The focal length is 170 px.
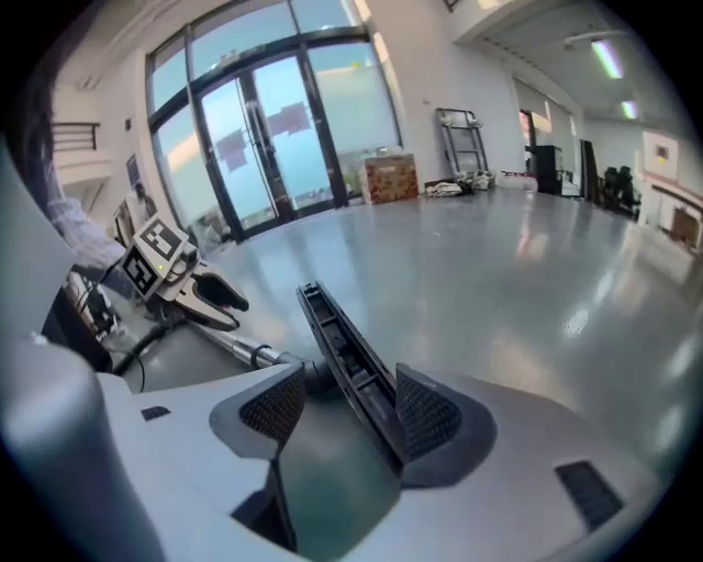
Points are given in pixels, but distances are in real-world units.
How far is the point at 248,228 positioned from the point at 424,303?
259.2 cm

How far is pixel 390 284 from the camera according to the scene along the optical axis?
360 millimetres

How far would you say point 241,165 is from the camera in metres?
1.72

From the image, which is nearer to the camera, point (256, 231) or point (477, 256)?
point (477, 256)

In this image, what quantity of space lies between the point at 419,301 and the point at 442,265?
5.91 inches

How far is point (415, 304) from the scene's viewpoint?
11.29 inches

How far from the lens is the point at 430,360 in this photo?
0.19 metres

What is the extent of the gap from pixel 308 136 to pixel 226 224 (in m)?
1.67

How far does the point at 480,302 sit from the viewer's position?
0.24 metres

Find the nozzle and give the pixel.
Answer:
(346, 358)

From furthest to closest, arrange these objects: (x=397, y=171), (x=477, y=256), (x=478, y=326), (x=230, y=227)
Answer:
1. (x=230, y=227)
2. (x=397, y=171)
3. (x=477, y=256)
4. (x=478, y=326)

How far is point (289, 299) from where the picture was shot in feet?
1.38

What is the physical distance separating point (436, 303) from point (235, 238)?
8.868ft

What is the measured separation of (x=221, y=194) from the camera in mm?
1825

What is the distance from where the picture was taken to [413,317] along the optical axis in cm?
26.2

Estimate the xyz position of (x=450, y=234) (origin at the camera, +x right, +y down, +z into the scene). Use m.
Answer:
(0.364, -0.176, 0.528)

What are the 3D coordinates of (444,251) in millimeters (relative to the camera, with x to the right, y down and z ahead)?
(267, -88, 425)

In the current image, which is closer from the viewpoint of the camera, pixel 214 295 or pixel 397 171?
pixel 214 295
